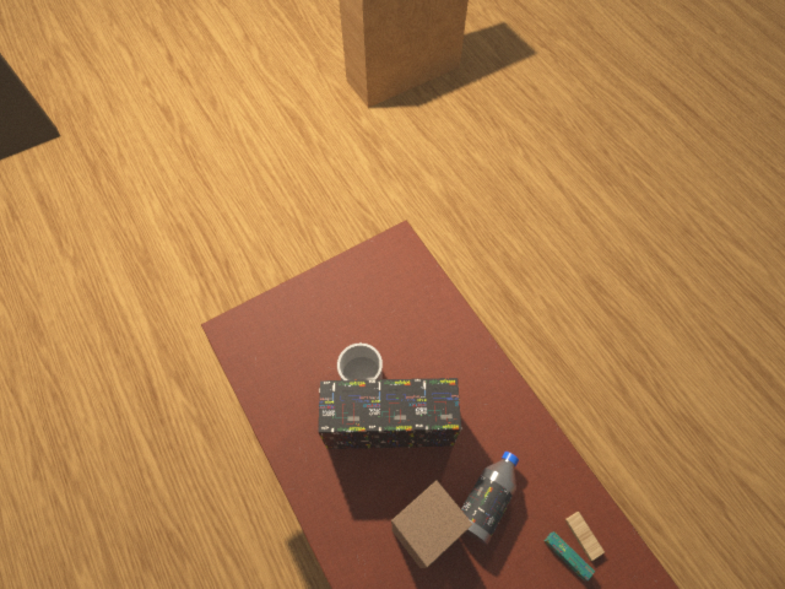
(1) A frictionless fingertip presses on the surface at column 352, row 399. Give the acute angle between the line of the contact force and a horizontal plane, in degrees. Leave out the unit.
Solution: 90
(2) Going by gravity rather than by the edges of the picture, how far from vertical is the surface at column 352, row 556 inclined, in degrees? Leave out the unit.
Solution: 90
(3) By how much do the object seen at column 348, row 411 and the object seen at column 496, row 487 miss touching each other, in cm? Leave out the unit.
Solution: 7.1
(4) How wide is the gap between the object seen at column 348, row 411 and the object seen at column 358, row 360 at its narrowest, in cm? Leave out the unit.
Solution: 1.3
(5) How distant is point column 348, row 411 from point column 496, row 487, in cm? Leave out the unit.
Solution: 29.9
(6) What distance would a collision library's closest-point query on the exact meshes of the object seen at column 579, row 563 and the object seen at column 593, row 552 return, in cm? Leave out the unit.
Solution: 1.3
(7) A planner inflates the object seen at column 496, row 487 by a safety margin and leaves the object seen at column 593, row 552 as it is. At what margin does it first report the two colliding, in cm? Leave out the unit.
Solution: 10.7
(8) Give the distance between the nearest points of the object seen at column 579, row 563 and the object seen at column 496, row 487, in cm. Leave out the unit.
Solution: 8.9
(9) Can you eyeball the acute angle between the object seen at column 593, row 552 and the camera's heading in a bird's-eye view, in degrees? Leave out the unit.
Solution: 28
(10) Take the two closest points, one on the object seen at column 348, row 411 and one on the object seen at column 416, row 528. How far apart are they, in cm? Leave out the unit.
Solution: 9.5
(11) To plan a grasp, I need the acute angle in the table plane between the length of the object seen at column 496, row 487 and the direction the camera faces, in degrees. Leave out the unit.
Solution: 33
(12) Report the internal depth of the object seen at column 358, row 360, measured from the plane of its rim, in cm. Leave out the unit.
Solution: 6.3
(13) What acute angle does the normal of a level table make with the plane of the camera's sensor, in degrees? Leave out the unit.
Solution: 63
